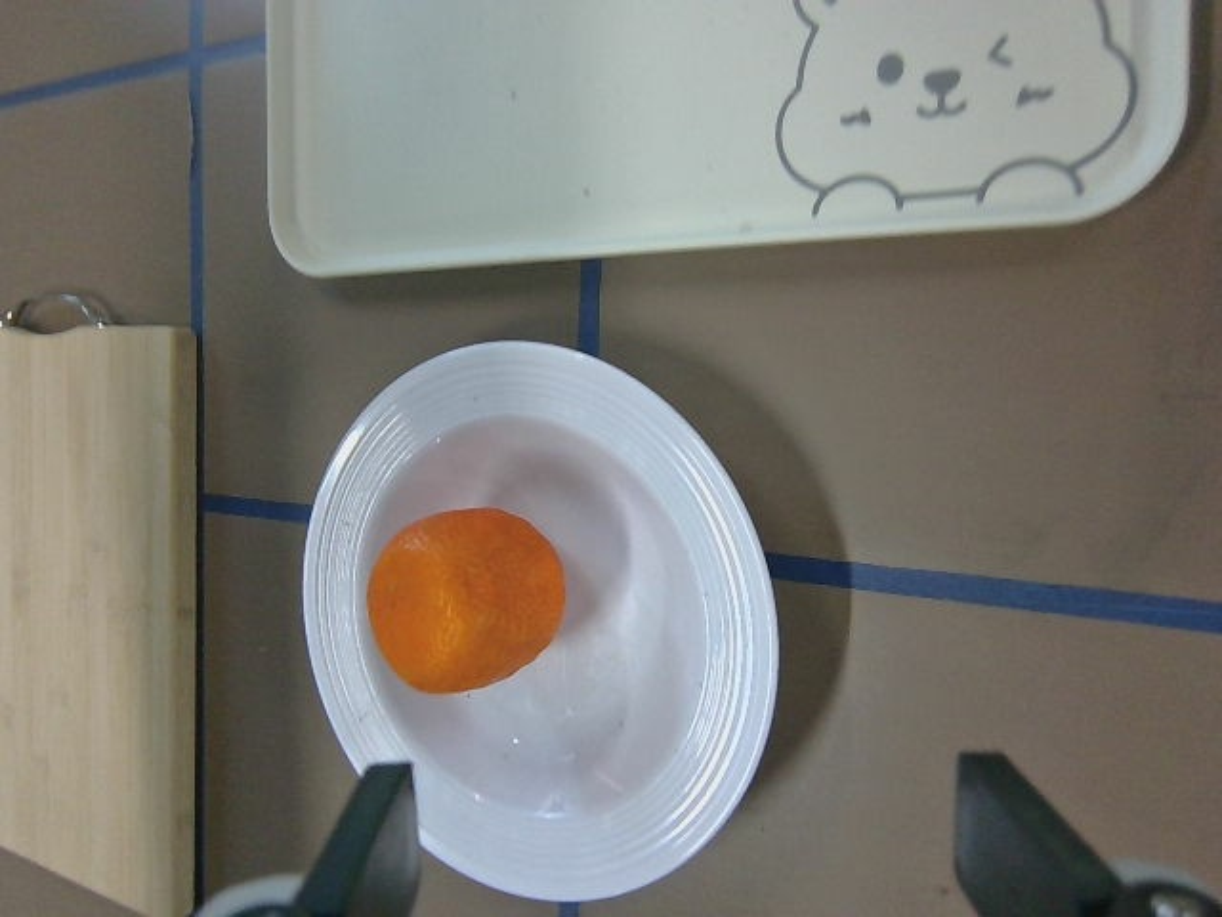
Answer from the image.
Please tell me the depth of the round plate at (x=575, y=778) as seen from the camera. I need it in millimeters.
~370 mm

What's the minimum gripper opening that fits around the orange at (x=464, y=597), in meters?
~0.077 m

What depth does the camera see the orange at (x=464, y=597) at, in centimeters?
~32.3 cm

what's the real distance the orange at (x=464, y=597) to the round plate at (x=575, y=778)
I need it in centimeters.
~10.3 cm

